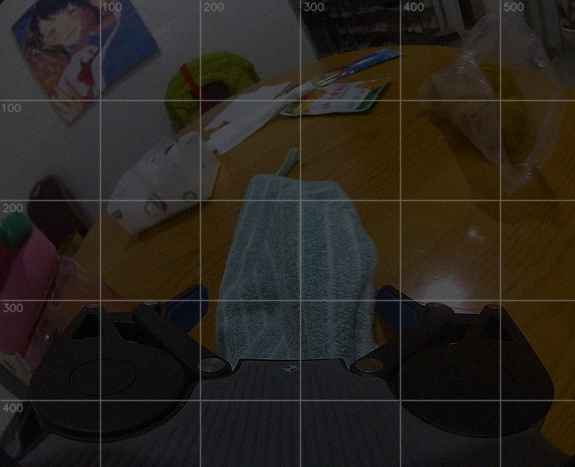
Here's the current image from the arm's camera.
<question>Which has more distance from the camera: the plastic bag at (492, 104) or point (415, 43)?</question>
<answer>point (415, 43)</answer>
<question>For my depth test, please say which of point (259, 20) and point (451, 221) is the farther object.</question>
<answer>point (259, 20)</answer>
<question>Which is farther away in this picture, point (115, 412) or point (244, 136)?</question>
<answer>point (244, 136)</answer>
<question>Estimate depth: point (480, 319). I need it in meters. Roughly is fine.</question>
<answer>0.07</answer>
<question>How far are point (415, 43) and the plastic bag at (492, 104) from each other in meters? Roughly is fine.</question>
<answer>2.81</answer>
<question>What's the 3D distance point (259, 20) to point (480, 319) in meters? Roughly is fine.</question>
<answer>1.76</answer>
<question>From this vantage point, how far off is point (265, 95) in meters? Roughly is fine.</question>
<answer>0.52</answer>
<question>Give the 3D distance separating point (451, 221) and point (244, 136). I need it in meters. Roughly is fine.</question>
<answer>0.34</answer>
